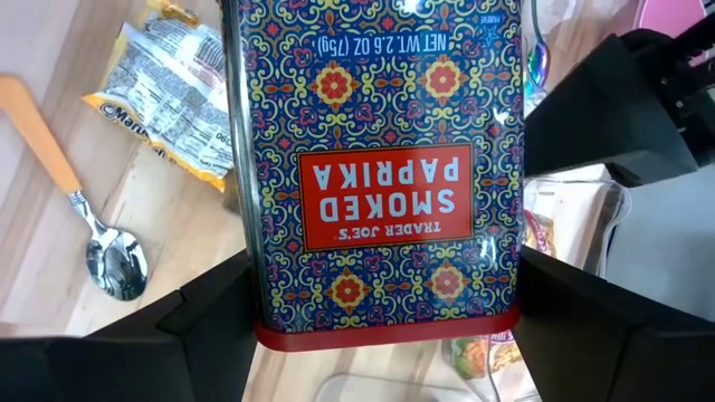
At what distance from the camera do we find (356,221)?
7.9cm

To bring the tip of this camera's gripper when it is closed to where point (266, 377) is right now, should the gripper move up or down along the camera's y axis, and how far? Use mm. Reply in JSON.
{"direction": "down", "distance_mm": 159}

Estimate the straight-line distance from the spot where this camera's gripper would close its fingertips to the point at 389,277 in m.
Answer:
0.028

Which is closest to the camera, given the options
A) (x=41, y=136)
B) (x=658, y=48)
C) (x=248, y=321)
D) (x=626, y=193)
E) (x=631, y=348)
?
(x=631, y=348)

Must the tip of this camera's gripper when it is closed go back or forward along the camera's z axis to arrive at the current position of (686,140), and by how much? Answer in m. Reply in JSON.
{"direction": "forward", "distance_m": 0.036}

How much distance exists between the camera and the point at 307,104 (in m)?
0.074

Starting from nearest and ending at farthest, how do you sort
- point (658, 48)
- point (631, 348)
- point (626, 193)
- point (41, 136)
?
1. point (631, 348)
2. point (658, 48)
3. point (41, 136)
4. point (626, 193)

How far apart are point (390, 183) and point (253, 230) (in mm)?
31

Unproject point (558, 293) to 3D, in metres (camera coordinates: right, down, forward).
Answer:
(0.046, 0.021, 0.082)

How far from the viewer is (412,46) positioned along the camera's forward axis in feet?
0.242

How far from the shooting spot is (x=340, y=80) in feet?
0.243

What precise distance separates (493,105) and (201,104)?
0.862ft

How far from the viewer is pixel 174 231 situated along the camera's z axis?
12.62 inches

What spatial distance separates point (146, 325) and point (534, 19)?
0.542 meters

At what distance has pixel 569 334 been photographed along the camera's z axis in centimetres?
8.0

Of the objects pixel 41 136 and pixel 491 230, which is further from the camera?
pixel 41 136

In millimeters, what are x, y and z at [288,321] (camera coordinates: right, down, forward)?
(-15, 27, 81)

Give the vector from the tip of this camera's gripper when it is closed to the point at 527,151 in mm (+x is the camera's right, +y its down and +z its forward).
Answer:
(49, -36, 16)

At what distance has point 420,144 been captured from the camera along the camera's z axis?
0.077 m

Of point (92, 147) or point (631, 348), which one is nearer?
point (631, 348)

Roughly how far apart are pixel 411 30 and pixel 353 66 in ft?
0.045

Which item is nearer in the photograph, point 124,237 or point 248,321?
point 248,321

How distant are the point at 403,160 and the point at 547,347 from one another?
5.8 centimetres

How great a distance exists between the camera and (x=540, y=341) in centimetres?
9.0

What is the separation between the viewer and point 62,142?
0.286m

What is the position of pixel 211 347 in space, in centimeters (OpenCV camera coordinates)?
(-2.8, 2.9, 7.1)

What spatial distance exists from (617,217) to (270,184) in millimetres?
608
